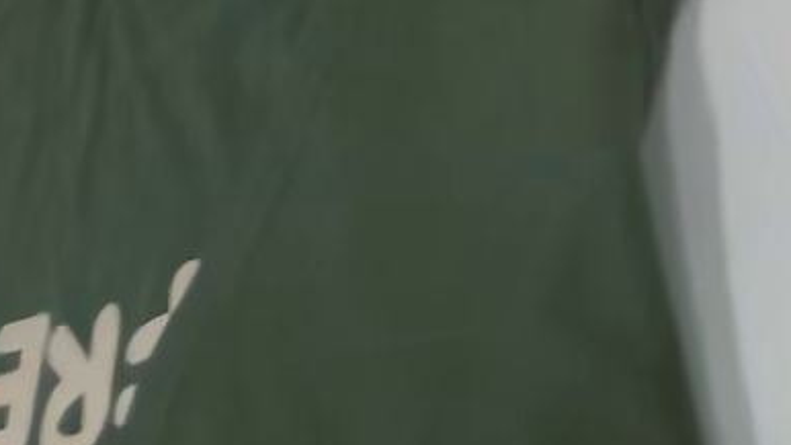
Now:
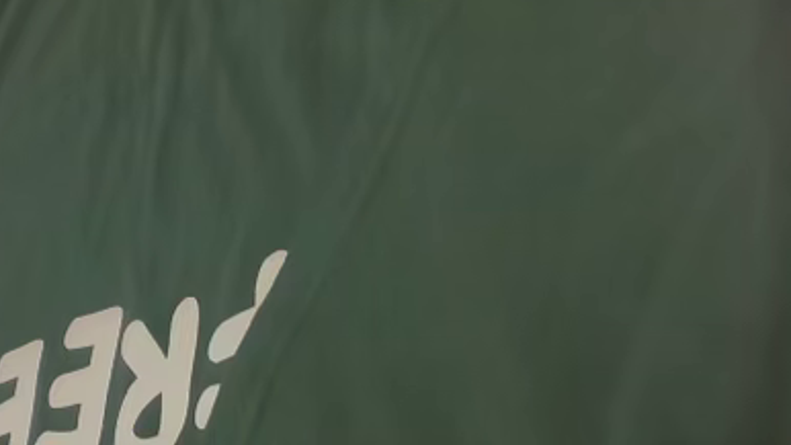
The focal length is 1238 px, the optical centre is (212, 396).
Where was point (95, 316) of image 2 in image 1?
[24, 322]
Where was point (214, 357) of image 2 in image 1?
[131, 359]
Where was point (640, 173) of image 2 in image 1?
[499, 190]
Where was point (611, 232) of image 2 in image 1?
[474, 242]
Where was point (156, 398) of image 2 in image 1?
[79, 398]
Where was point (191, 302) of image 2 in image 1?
[112, 308]
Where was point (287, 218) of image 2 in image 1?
[199, 228]
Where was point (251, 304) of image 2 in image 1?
[165, 309]
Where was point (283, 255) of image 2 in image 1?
[196, 264]
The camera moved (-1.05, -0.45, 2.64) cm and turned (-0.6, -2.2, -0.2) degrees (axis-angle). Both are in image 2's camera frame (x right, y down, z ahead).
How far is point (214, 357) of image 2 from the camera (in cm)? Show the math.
Match in image 1: (131, 359)
Lens distortion: small
Without the rotation = (131, 359) rotated by (0.6, 2.2, 0.2) degrees = (179, 346)
Parallax in x = 179 − 214 = -35 px
Pixels from centre = 179 − 212 = -33 px
Depth = (focal length × move right − pixels from centre × move ahead) ÷ parallax = (1238 × (-1.05) − (-33) × 2.64) ÷ (-35) = (-1299.9 − (-87.12)) ÷ (-35) = -1212.78 ÷ (-35) = 34.7 cm
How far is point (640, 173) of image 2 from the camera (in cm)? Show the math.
Match in image 1: (499, 190)
Lens distortion: small
Without the rotation = (499, 190) rotated by (0.6, 2.2, 0.2) degrees = (551, 176)
Parallax in x = 551 − 640 = -89 px
Pixels from centre = 551 − 212 = 339 px
Depth = (focal length × move right − pixels from centre × move ahead) ÷ parallax = (1238 × (-1.05) − 339 × 2.64) ÷ (-89) = (-1299.9 − 894.96) ÷ (-89) = -2194.86 ÷ (-89) = 24.7 cm
